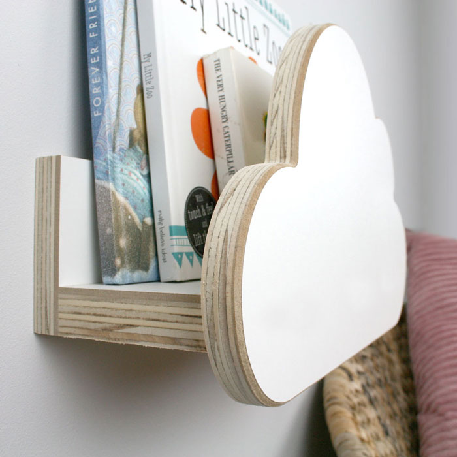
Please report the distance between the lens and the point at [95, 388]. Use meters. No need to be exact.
0.36
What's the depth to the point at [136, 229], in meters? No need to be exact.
0.34
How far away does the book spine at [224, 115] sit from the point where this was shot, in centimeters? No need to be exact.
38
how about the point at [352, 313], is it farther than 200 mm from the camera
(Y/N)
Y.
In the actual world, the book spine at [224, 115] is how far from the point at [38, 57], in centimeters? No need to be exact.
10
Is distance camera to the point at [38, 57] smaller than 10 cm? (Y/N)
N.
